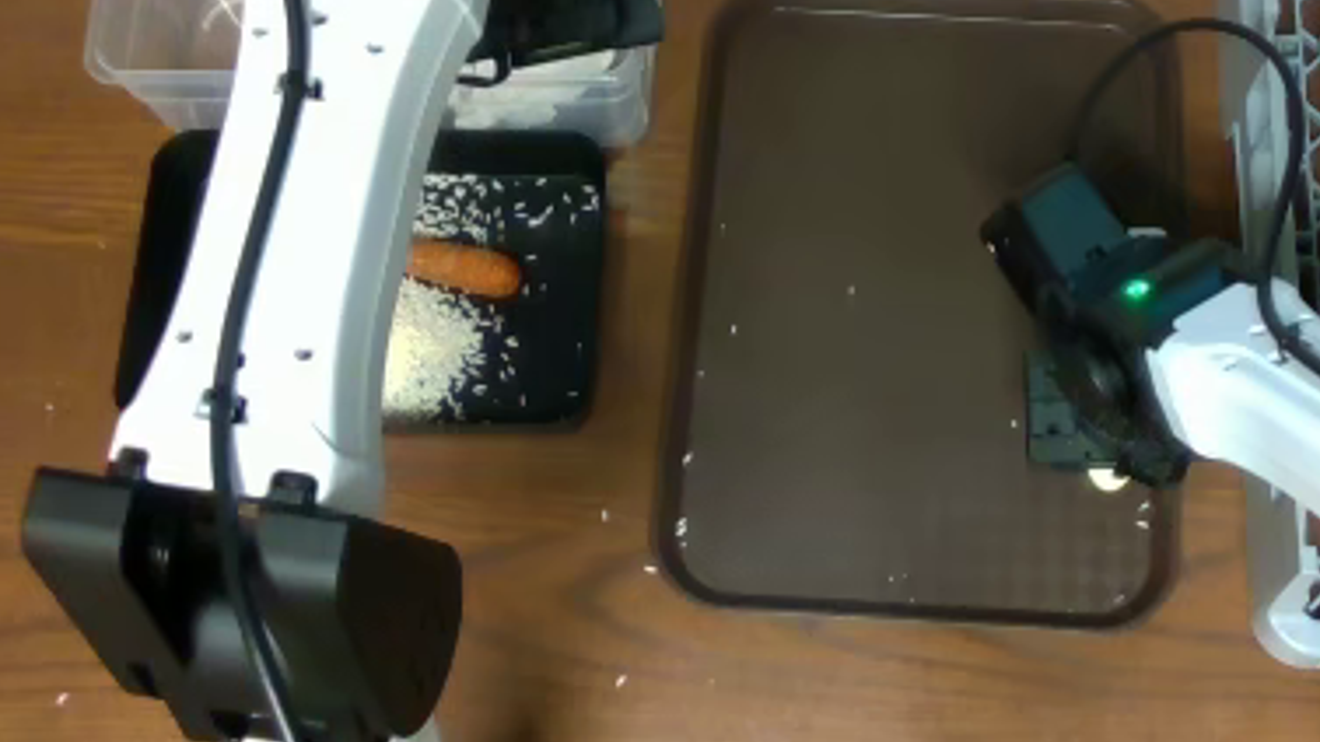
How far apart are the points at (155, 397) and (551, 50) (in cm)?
27.4
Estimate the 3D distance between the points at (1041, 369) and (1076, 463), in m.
0.053
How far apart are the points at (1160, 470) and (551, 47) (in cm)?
38.7
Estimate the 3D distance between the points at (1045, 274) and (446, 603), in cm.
32.8
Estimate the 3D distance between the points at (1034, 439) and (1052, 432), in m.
0.010
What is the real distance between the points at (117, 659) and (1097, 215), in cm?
44.0
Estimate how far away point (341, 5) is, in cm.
47.0
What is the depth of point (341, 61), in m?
0.467
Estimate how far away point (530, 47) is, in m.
0.667
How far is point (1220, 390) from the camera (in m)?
0.602
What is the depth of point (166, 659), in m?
0.479
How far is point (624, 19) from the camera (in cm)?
69.3
